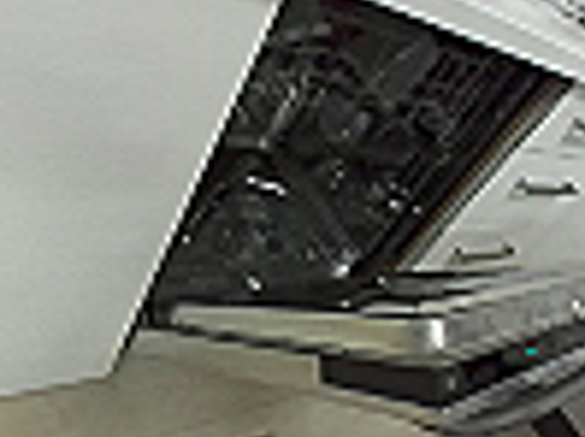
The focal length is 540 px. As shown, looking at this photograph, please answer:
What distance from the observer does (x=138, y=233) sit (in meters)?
0.81

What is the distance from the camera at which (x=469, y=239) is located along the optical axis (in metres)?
1.22

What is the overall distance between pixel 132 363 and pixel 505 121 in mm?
937

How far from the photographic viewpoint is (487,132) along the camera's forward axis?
3.350ft

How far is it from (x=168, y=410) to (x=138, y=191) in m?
0.61

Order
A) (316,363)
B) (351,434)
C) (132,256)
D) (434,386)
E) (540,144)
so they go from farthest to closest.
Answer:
(351,434), (540,144), (132,256), (316,363), (434,386)

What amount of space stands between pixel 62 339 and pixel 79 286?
15.7cm

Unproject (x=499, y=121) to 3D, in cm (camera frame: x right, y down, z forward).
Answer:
(39.9, -18.8, 100.2)

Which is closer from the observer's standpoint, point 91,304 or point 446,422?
point 446,422

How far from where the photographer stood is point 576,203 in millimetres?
1387

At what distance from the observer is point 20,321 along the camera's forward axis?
0.87m

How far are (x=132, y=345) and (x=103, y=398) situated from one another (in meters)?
0.14

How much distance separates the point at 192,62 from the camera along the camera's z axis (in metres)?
0.62

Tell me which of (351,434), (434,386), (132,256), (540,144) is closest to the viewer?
(434,386)

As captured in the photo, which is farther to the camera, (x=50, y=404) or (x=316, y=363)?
(x=50, y=404)

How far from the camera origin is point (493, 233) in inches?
49.67

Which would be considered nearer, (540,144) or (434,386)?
(434,386)

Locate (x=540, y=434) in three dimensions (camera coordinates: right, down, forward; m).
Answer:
(0.733, 0.640, 1.505)

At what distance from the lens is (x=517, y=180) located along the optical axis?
1.11m

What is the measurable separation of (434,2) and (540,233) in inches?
40.95

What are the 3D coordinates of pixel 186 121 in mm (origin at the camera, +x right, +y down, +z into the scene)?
(-129, -120, 680)

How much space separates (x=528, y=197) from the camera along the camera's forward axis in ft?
3.95

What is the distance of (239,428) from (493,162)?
79.5 centimetres
